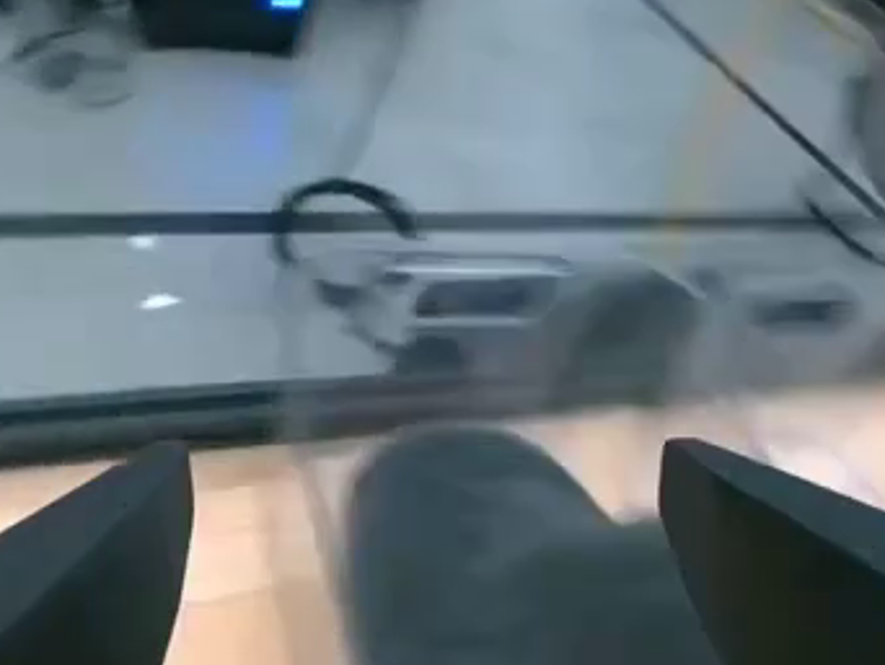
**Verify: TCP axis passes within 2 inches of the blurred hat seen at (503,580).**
No.

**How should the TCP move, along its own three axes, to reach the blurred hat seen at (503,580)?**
Right by 1.8 inches, down by 5.0 inches, forward by 5.6 inches.

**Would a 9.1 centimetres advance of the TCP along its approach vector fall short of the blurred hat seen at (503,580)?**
Yes.

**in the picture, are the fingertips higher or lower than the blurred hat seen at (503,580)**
Higher.

